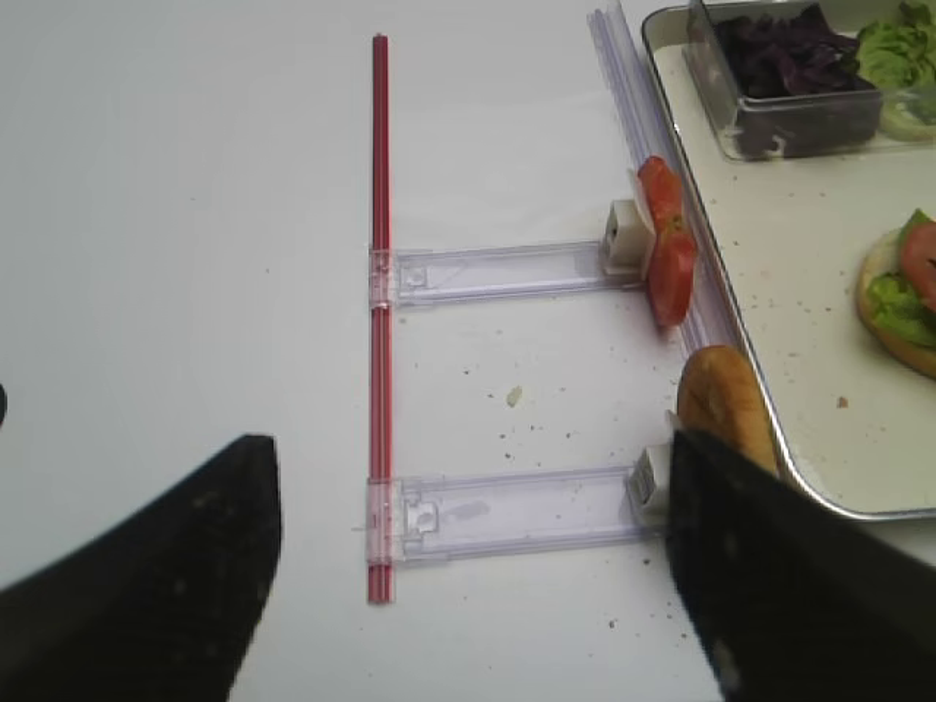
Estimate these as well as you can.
To be level with the spare tomato slices located at x=666, y=249, the gripper must still advance 24.1 centimetres.
Centering the tool tip on the spare tomato slices located at x=666, y=249 calls for a sideways translation of 9.9 centimetres right.
